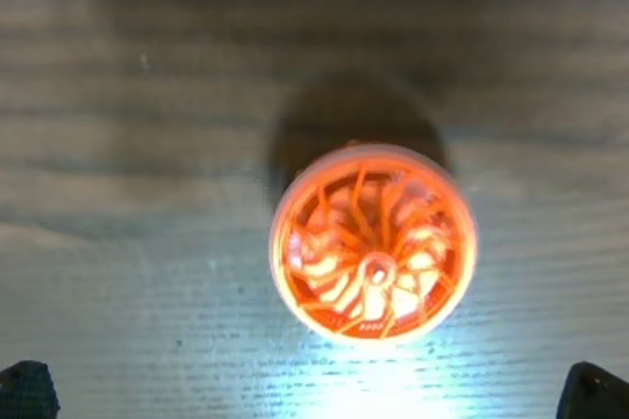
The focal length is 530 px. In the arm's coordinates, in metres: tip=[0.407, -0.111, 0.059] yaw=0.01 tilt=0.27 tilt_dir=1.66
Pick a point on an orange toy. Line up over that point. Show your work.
Orange toy: at (375, 246)
Going straight down, the gripper lands at: (297, 307)
Gap right in the picture ≈ 0.018 m
Gap up in the picture ≈ 0.017 m
Picture right, in the arm's axes = (cos(yaw), sin(yaw)) = (cos(0.01), sin(0.01)) = (1.000, 0.010)
Picture up, in the arm's axes = (-sin(yaw), cos(yaw)) = (-0.010, 1.000)
Move = gap right × picture right + gap up × picture up = 0.018 × (1.000, 0.010) + 0.017 × (-0.010, 1.000) = (0.018, 0.017) m
Target = tip + move = (0.407, -0.111) + (0.018, 0.017) = (0.425, -0.094) m
Length of the move = √(0.018² + 0.017²) = 0.025 m
Lined up before moving (within 0.02 m)? 0.025 ≥ 0.02, so no
